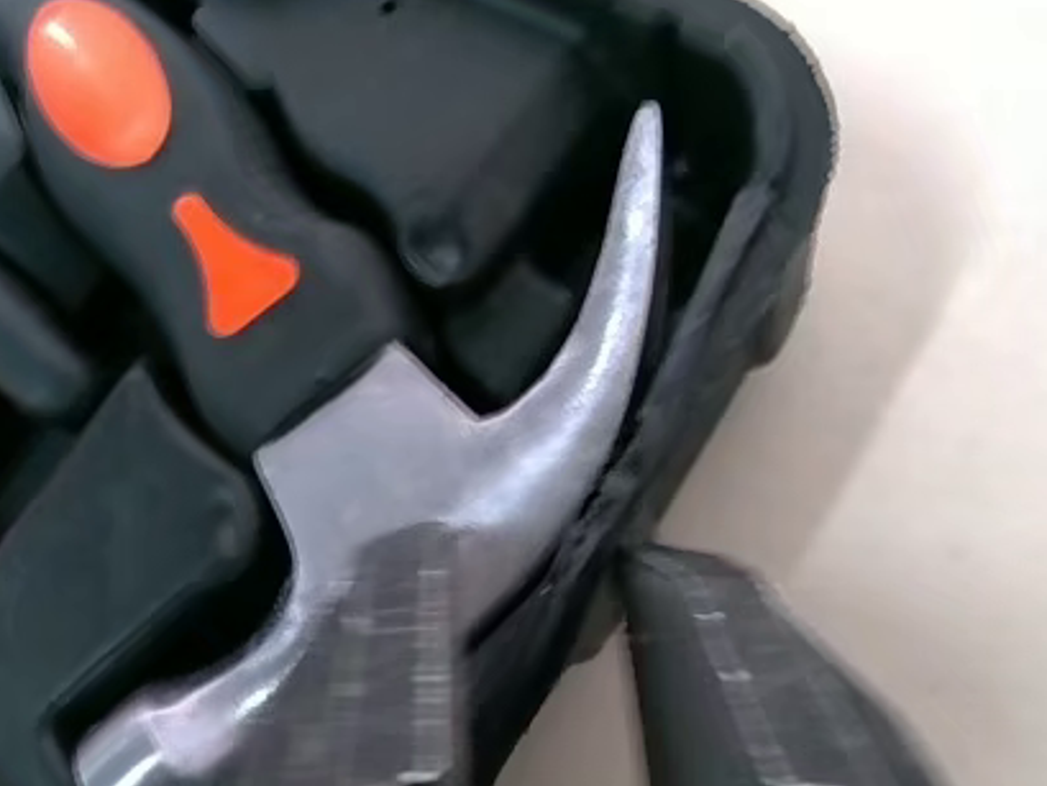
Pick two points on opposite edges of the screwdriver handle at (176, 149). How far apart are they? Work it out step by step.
Real span ≈ 2.9 cm
Endpoints: (77, 227), (245, 97)
Span in the image = √((245 − 77)² + (227 − 97)²) = 212 px
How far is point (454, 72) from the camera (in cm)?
12.9
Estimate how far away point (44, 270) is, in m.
0.14
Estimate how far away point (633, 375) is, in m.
0.10
